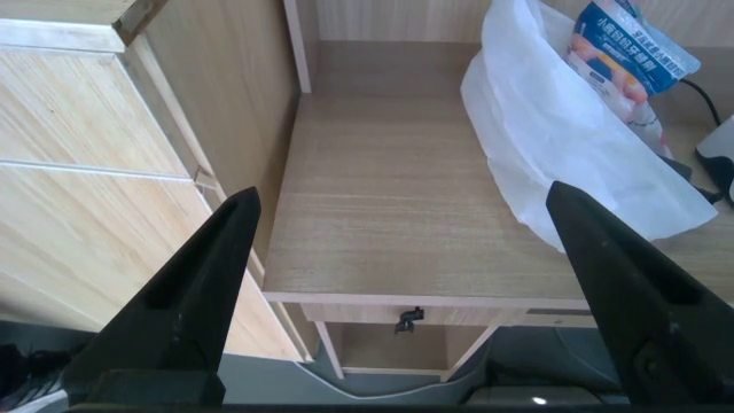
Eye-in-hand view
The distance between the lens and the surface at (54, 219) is 17.6 in.
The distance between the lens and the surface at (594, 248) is 4.0 in.
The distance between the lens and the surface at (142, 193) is 14.8 in.
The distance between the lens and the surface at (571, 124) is 15.6 in.
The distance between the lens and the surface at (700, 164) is 19.7 in.
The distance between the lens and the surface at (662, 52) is 15.7 in.
